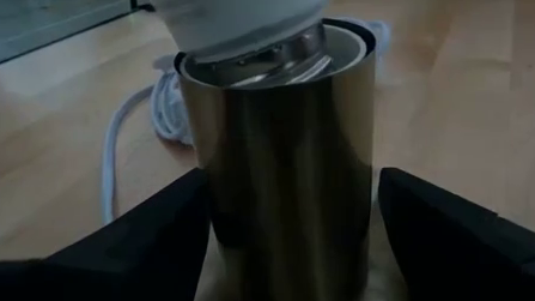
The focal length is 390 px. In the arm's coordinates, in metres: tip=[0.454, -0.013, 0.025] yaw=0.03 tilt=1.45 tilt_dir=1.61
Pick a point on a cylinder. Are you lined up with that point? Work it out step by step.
Cylinder: pixel (285, 187)
Where the gripper would land if lowered vertically: (300, 271)
Gap right in the picture ≈ -0.003 m
Gap up in the picture ≈ -0.021 m (measured in the arm's xy plane; from this camera angle, the point appears above the landing spot)
Picture right, in the arm's axes = (cos(yaw), sin(yaw)) = (cos(0.03), sin(0.03)) = (1.000, 0.030)
Picture up, in the arm's axes = (-sin(yaw), cos(yaw)) = (-0.030, 1.000)
Move = gap right × picture right + gap up × picture up = -0.003 × (1.000, 0.030) + (-0.021) × (-0.030, 1.000) = (-0.002, -0.021) m
Goal = tip + move = (0.454, -0.013) + (-0.002, -0.021) = (0.452, -0.034) m
Length of the move = √((-0.002)² + (-0.021)²) = 0.021 m
Lined up (within 0.02 m)? 0.021 ≥ 0.02, so no
